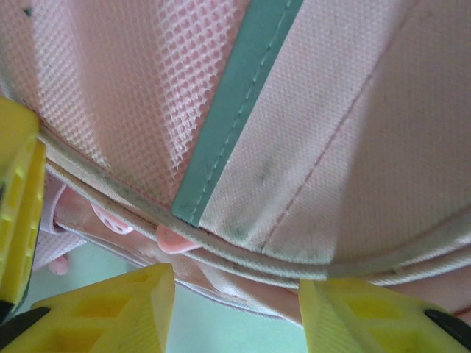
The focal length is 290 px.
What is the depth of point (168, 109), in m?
0.08
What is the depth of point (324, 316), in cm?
7.2
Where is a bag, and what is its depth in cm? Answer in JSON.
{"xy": [272, 143], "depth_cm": 7.8}
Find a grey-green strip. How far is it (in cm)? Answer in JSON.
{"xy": [268, 18], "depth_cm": 6.4}
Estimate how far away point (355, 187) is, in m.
0.08
